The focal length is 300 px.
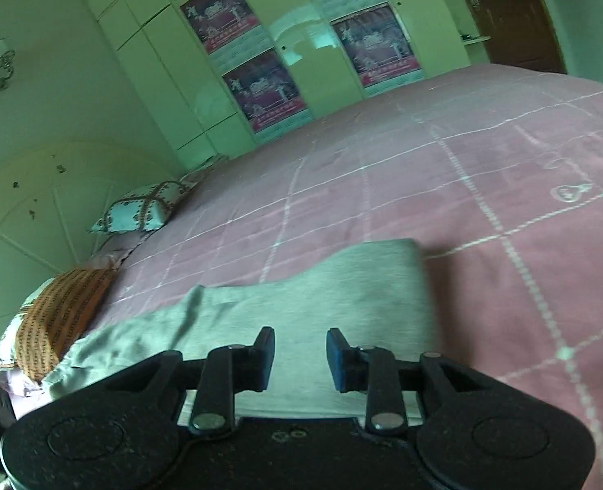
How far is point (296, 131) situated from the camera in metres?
1.317

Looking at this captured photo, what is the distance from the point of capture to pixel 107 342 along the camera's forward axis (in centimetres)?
50.2

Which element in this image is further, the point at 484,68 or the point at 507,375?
the point at 484,68

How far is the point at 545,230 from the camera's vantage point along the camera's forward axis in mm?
241

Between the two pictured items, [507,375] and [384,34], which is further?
[384,34]

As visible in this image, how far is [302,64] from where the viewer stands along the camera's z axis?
5.639 ft

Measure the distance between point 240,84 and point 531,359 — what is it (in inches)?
83.44

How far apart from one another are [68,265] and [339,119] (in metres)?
1.338

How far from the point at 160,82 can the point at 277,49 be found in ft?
2.894

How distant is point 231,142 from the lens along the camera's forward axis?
2.076 m

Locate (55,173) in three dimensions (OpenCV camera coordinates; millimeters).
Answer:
(-1226, -382, 1116)

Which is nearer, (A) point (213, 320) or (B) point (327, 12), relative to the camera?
(A) point (213, 320)

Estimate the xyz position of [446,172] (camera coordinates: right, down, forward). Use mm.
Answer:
(227, -117, 431)

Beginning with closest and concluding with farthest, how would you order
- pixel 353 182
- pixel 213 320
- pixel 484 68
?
pixel 213 320 → pixel 353 182 → pixel 484 68

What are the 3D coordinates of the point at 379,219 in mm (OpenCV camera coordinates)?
(109, -37, 419)

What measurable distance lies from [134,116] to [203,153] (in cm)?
60.9

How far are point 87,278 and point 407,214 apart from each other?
897 millimetres

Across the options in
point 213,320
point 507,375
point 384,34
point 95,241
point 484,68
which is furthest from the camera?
point 384,34

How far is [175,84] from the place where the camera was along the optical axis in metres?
1.836

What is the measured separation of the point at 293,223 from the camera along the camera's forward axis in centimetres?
54.1

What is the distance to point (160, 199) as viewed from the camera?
115.8cm

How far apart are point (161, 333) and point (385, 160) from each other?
0.519 meters

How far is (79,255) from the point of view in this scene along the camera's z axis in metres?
1.165
